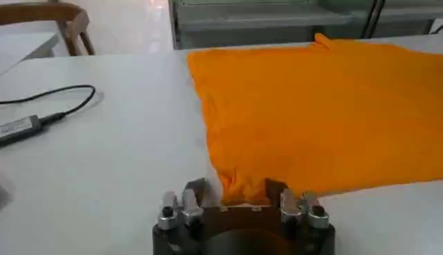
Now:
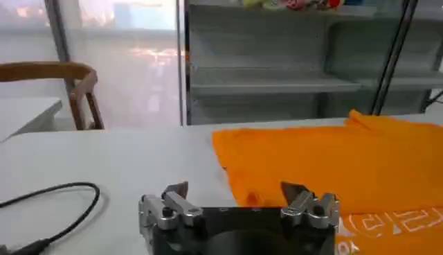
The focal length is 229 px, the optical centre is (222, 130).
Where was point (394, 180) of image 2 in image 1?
[327, 82]
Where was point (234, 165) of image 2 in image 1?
[201, 75]
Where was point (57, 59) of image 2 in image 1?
[46, 1]
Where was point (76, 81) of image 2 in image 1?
[68, 22]
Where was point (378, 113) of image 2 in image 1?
hidden
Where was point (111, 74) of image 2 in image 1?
[102, 15]
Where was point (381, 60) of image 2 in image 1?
out of view
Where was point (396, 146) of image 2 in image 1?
[345, 61]
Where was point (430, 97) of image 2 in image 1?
[432, 30]
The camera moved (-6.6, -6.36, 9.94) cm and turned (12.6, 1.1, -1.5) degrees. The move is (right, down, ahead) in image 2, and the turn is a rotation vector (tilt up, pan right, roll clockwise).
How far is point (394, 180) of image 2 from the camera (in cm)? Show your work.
Same point in image 1: (327, 82)
Lens distortion: small
Without the rotation = (327, 82) rotated by (-12.6, -1.1, 1.5) degrees = (320, 136)
Shift in x = 320 - 394 = -74 px
Pixels from centre = 320 - 222 = 98 px
Depth = (focal length × move right - pixels from centre × move ahead) / shift = (229 × (-6.6) - 98 × 9.94) / (-74) = (-1511.4 - 974.12) / (-74) = -2485.52 / (-74) = 33.6 cm
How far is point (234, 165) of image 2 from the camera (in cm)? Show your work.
Same point in image 1: (201, 75)
Lens distortion: small
Without the rotation = (201, 75) rotated by (-12.6, -1.1, 1.5) degrees = (198, 126)
Shift in y = 126 - 165 = -39 px
Pixels from centre = 126 - 130 = -4 px
Depth = (focal length × move down - pixels from centre × move ahead) / shift = (229 × (-6.36) - (-4) × 9.94) / (-39) = (-1456.44 - (-39.76)) / (-39) = -1416.68 / (-39) = 36.3 cm
